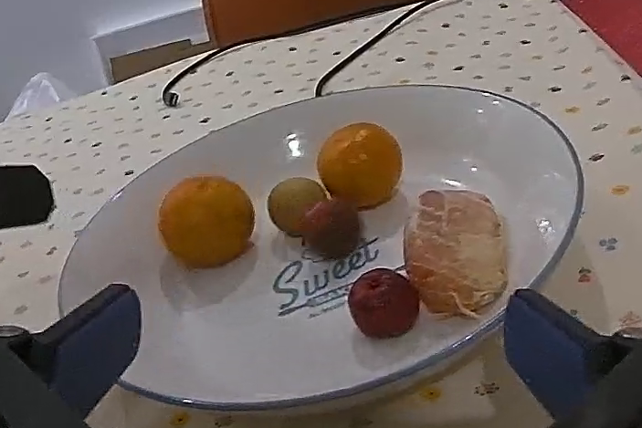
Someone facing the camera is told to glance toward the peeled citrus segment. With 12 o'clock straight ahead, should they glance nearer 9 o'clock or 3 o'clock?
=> 9 o'clock
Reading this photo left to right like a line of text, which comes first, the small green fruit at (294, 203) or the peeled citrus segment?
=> the small green fruit
